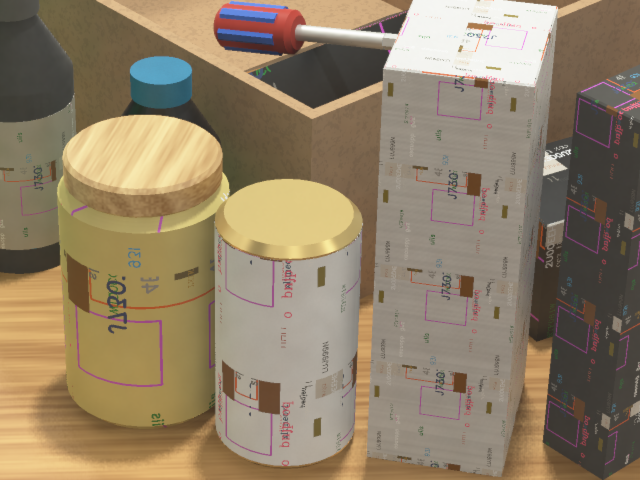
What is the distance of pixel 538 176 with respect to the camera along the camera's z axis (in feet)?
3.110

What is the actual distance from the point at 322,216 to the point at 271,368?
0.237 ft

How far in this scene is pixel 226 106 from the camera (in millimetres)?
1063

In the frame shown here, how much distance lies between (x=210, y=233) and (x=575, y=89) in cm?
28.7

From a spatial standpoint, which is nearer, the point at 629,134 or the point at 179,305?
the point at 629,134

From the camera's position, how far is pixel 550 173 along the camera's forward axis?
42.27 inches

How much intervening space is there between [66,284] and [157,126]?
85mm

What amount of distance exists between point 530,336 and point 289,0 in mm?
409

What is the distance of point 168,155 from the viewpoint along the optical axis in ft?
3.126

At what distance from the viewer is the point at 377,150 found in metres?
1.056

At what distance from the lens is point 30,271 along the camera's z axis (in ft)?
3.644

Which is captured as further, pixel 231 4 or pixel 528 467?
pixel 231 4

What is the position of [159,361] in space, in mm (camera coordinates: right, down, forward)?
(-74, 56, 971)

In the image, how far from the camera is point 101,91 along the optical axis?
1147mm

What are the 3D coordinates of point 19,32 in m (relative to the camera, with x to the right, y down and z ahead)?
(-0.151, -0.104, 1.055)

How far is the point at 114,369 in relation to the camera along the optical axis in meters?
0.974

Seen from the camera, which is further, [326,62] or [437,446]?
[326,62]
